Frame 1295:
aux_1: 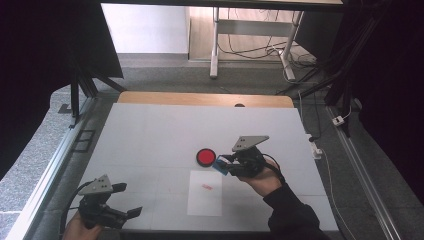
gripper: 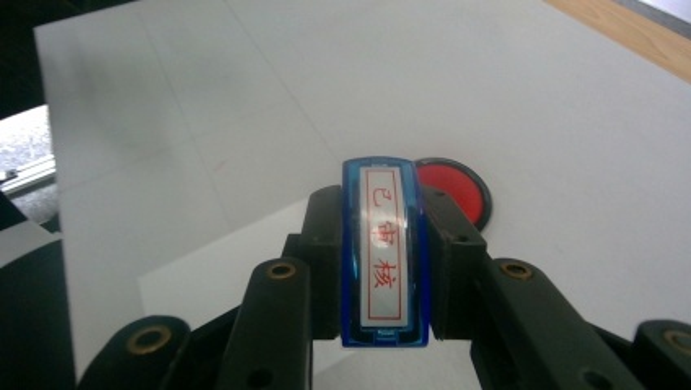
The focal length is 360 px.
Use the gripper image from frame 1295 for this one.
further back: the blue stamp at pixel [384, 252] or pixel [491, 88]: pixel [491, 88]
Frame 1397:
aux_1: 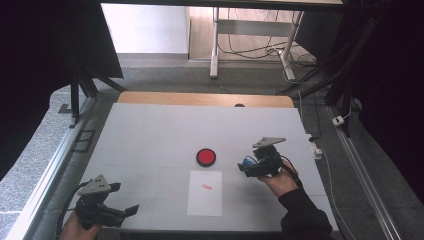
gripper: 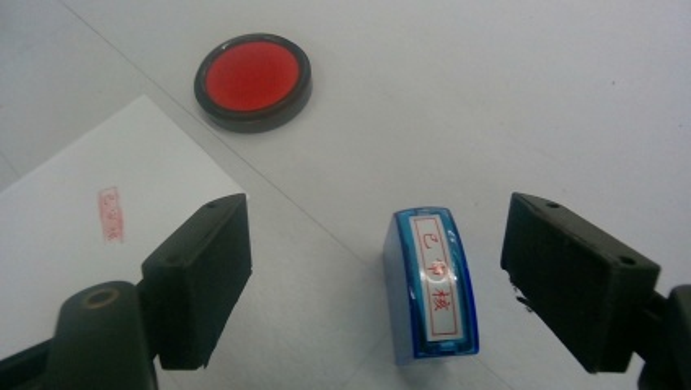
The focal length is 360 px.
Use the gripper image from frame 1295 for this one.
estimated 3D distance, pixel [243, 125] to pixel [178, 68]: 4 inches
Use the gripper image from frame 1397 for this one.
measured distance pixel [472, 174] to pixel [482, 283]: 2 inches
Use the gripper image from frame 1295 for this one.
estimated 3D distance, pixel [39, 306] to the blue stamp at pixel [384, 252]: 11 inches
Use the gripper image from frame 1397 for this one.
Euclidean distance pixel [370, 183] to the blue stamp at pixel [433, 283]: 3 inches
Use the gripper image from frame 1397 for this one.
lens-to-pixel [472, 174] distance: 7 inches
